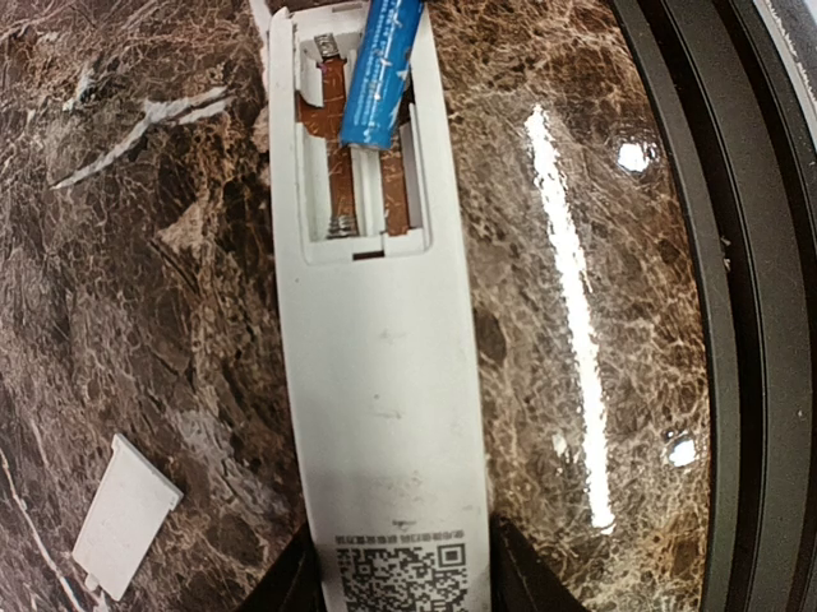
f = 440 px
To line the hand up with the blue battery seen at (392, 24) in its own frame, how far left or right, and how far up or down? 0.4 centimetres to the left / 10.7 centimetres up
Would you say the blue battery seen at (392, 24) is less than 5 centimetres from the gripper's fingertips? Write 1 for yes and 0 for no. 0
